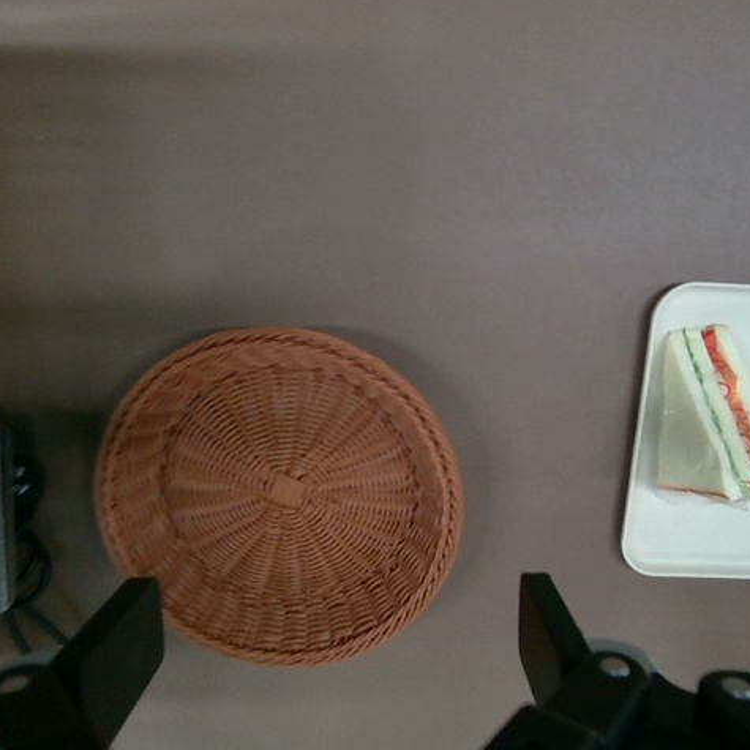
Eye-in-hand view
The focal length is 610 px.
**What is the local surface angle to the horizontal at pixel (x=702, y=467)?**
86 degrees.

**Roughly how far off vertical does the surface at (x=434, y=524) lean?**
27 degrees.

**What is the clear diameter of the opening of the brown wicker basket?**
27.3 centimeters.

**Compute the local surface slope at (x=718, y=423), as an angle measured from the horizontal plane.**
50 degrees.

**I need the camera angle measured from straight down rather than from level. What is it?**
14 degrees.

